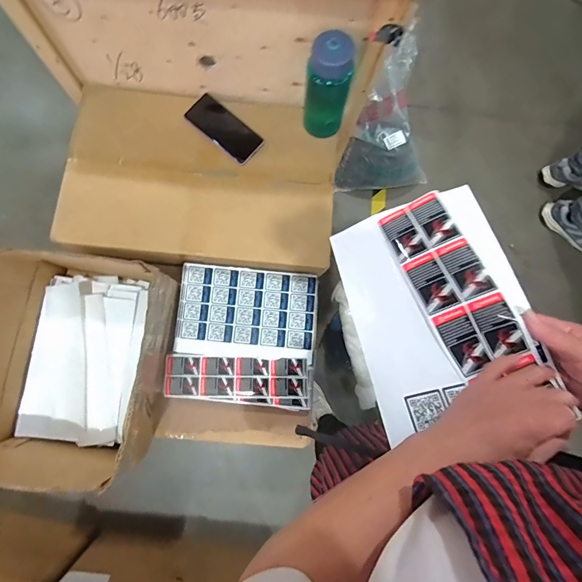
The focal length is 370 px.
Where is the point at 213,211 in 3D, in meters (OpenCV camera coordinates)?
(-0.163, -0.166, 0.740)

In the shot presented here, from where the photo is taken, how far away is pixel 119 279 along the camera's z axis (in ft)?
2.431

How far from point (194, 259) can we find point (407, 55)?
113.8cm

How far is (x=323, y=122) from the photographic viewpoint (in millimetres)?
732

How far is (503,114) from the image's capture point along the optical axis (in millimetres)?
1464

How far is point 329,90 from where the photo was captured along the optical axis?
63.2 cm

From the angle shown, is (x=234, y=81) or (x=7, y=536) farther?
(x=7, y=536)

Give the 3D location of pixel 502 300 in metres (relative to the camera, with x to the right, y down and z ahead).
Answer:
(0.208, 0.008, 0.378)

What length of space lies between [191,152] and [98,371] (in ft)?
1.538

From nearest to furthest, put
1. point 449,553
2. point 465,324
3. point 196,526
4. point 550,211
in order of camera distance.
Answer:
point 449,553 → point 465,324 → point 196,526 → point 550,211

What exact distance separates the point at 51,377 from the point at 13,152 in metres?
1.307

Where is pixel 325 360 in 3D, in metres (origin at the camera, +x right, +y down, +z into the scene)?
(0.106, 0.217, 1.198)

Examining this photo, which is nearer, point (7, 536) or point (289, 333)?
point (289, 333)

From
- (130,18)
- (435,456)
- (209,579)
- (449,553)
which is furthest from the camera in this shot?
(209,579)

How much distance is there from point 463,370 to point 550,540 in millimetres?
177

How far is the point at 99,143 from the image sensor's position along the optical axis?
693 mm

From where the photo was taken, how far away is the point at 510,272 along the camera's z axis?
0.397 m

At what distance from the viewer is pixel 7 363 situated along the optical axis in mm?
622

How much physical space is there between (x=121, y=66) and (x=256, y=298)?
0.543 meters

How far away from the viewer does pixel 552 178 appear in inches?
53.57

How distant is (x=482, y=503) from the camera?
221mm

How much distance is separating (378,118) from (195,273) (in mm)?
824

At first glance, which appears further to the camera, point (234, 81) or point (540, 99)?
point (540, 99)
